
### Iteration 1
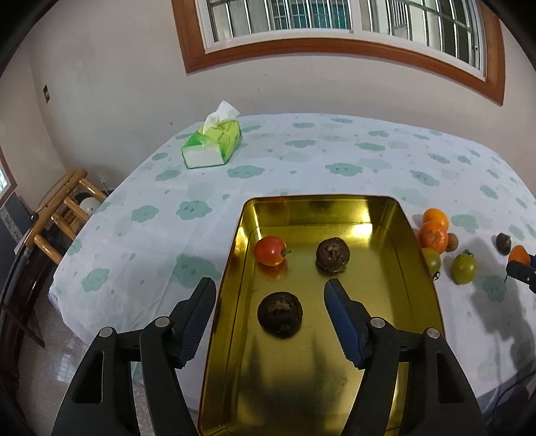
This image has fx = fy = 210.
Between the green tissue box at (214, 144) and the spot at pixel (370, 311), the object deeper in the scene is the green tissue box at (214, 144).

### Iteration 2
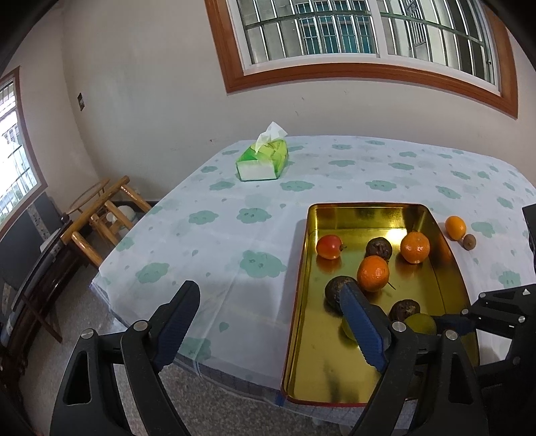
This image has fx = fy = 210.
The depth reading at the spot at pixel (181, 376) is 25 inches.

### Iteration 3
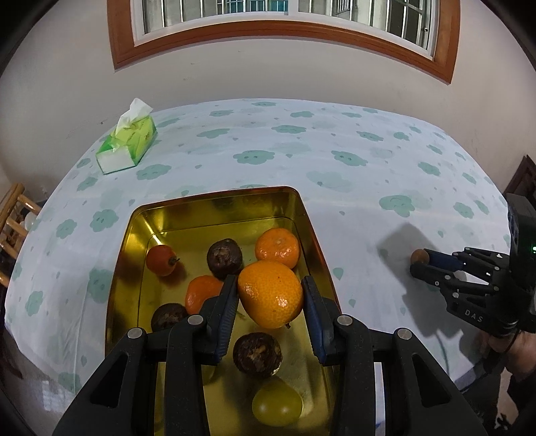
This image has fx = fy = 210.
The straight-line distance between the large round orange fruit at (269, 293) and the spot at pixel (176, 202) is 6 inches.
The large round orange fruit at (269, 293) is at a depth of 4 inches.

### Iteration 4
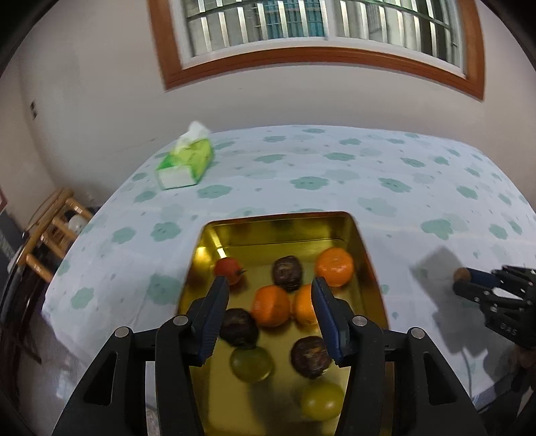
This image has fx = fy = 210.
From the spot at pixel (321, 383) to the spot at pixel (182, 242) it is 10 inches.
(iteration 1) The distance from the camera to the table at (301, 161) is 14 inches.
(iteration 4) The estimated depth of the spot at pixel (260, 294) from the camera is 7 inches.
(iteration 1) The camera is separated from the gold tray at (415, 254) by 6 inches.
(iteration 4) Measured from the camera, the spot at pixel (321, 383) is 5 inches away.
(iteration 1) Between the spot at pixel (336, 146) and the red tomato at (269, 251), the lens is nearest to the red tomato at (269, 251).
